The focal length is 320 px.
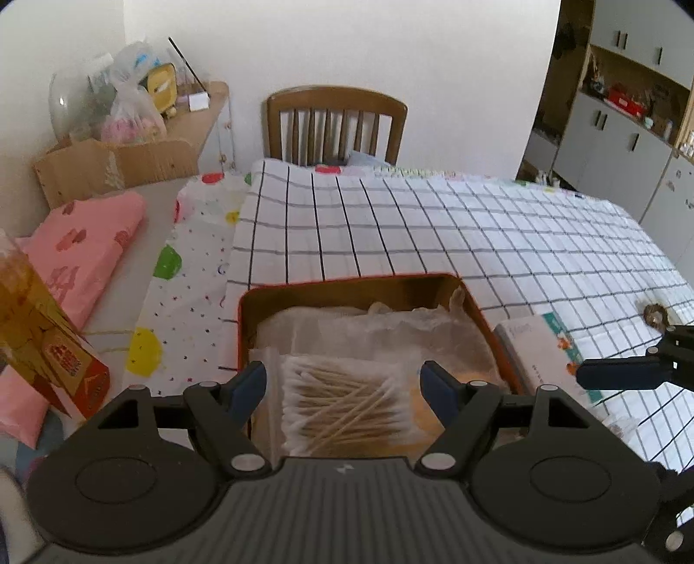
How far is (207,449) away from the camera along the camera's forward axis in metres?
0.07

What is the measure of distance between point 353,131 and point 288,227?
79.0 cm

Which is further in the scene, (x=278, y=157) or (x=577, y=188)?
(x=577, y=188)

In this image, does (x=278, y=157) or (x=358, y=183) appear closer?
(x=358, y=183)

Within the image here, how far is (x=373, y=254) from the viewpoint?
1.213 feet

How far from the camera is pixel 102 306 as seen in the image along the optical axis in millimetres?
283

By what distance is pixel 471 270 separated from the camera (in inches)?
14.43

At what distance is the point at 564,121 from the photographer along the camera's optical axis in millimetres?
2078

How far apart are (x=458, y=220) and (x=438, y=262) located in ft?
0.35

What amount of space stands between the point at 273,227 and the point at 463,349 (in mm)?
260

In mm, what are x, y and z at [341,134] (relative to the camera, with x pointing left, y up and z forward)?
(9, 524, 1012)

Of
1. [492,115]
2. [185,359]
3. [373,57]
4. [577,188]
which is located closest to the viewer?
[185,359]

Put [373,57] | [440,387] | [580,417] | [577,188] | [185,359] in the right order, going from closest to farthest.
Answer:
[580,417]
[440,387]
[185,359]
[373,57]
[577,188]

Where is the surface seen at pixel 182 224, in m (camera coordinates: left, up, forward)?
(0.211, 0.085, 0.382)

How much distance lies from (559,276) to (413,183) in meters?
0.27

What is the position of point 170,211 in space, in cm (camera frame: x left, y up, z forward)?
(24.4, 10.9, 40.2)

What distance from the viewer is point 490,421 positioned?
3.00 inches

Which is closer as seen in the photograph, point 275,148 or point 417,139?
point 275,148

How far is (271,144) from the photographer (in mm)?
1004

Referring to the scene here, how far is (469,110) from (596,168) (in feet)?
5.25

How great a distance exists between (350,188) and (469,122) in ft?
3.24

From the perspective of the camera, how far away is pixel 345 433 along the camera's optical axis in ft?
0.54

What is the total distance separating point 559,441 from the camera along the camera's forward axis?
0.06 m
